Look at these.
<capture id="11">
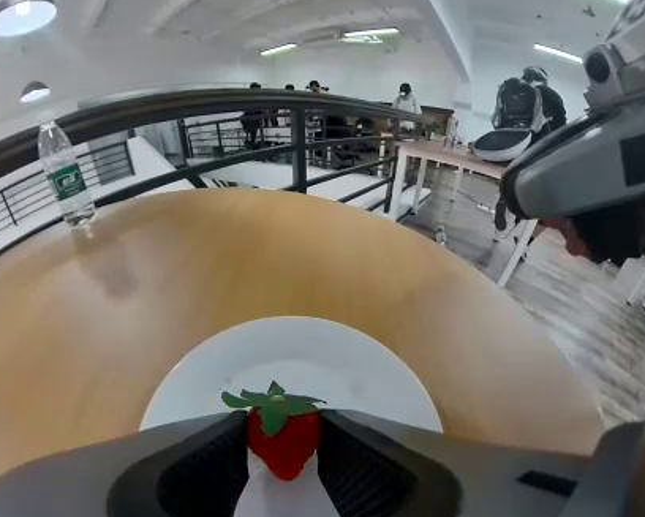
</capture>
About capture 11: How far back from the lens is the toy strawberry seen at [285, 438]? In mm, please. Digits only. 84
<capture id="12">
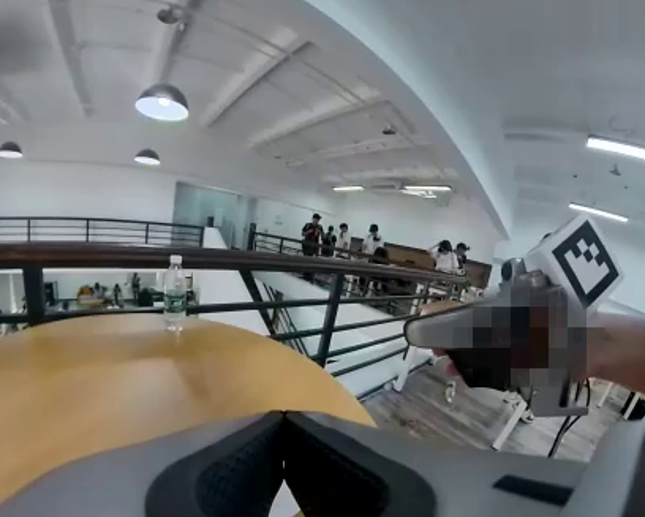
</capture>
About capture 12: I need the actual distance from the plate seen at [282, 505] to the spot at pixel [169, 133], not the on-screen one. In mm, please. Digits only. 7008
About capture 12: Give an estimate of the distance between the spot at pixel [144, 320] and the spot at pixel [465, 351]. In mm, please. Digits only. 845
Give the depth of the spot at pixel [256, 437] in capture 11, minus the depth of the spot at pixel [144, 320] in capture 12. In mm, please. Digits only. -550
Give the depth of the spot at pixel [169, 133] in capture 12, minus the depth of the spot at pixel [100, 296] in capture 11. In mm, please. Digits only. 4827
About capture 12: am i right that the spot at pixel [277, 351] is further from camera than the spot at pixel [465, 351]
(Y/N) Y
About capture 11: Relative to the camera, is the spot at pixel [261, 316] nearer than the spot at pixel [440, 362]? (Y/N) N
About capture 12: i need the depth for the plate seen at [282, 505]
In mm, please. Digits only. 209
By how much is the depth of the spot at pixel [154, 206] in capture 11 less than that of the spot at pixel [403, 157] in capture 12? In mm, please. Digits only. 5242
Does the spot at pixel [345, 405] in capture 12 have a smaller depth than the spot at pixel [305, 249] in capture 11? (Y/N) N
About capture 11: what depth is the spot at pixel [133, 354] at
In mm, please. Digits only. 127
